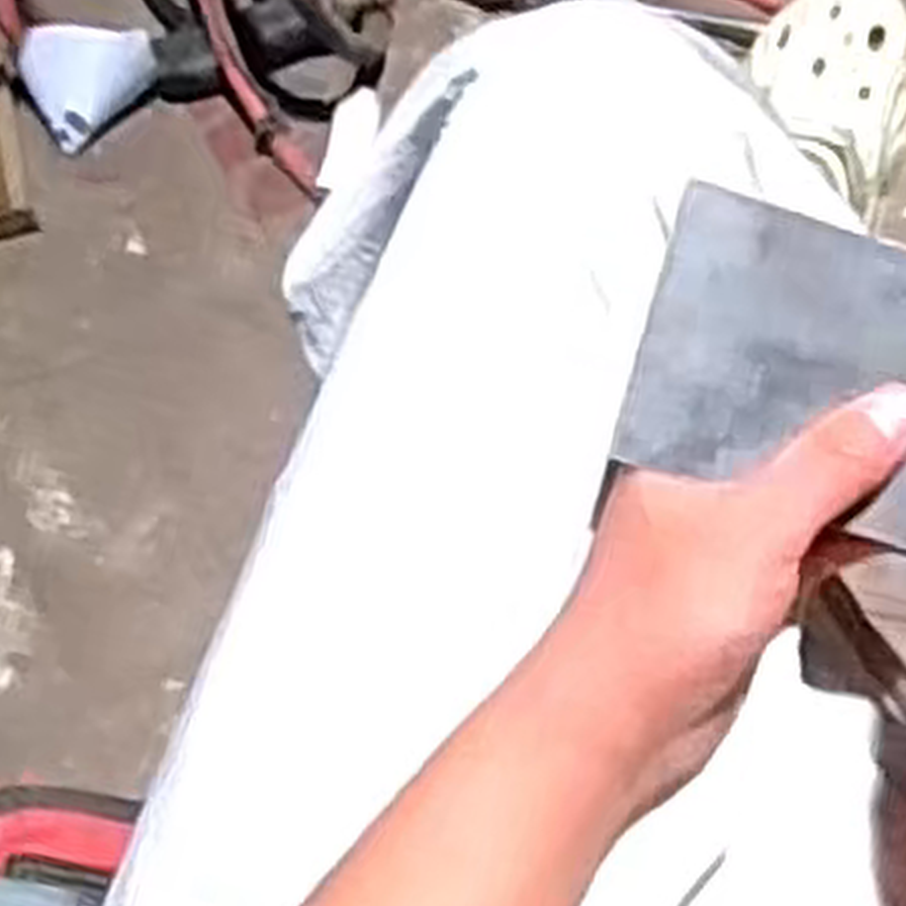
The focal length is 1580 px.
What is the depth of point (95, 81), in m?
1.239
